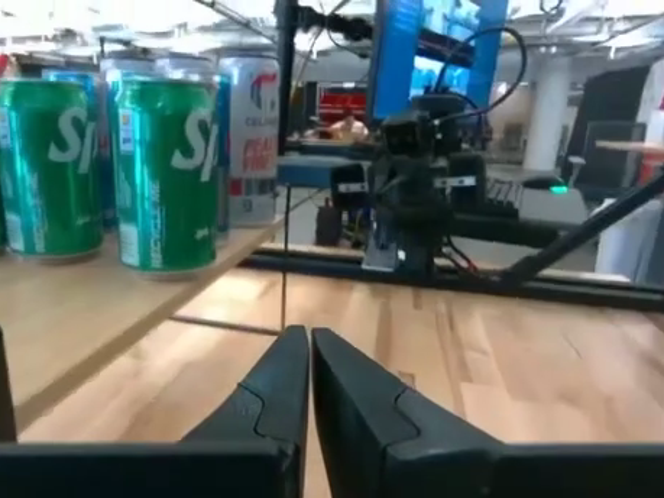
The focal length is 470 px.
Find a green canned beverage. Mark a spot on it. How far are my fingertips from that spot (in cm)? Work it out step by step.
Where the fingertips would meet: pixel (309, 347), depth ≈ 11.0 cm
Green canned beverage: pixel (164, 139), depth ≈ 27.2 cm
Ahead = object depth - fingertip depth = 27.2 - 11.0 = 16.2 cm
Right of the fingertips ≈ -6.9 cm
Down from the fingertips ≈ -9.2 cm
Total distance = √(ahead² + right² + down²) = √(16.2² + (-6.9)² + (-9.2)²) = 19.9 cm
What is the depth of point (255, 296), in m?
0.678
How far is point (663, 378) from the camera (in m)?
0.479
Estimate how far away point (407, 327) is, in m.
0.586
